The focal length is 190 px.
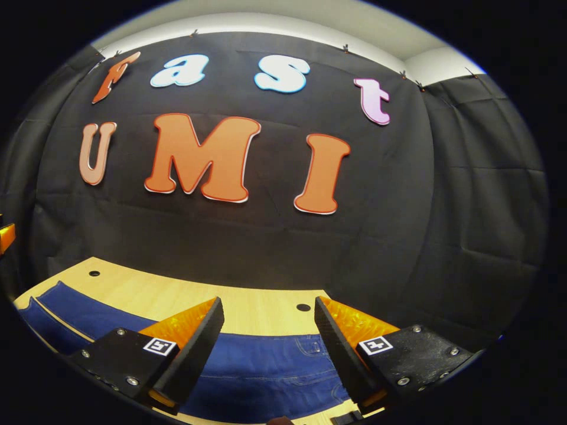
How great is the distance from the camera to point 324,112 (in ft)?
1.896

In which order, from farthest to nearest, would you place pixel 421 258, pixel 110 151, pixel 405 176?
1. pixel 405 176
2. pixel 421 258
3. pixel 110 151

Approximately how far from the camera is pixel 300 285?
729mm

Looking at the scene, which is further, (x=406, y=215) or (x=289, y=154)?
(x=406, y=215)

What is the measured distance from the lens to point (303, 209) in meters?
0.647

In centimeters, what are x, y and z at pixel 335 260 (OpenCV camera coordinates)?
(21.6, 21.7, 73.1)

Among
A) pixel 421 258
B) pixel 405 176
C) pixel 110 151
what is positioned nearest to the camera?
pixel 110 151

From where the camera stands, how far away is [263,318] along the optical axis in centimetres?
46.8

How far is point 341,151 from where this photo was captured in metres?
0.623

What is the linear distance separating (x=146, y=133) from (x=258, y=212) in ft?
1.681

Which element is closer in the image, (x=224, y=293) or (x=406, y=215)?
(x=224, y=293)

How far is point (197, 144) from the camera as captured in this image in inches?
20.34

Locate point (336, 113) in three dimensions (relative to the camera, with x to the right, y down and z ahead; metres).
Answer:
(0.201, -0.410, 0.586)

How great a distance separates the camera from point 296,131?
576mm

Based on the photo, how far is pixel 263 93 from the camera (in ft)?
1.707

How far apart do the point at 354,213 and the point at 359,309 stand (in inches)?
21.09

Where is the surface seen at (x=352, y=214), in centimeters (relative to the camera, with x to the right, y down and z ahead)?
(26.4, 0.8, 69.2)

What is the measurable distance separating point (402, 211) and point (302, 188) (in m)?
0.491

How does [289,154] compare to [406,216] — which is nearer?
[289,154]

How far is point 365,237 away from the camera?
2.397 ft

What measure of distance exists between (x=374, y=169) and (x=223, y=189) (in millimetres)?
568

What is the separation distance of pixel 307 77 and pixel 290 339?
952 millimetres

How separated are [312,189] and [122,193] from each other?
68.5 centimetres
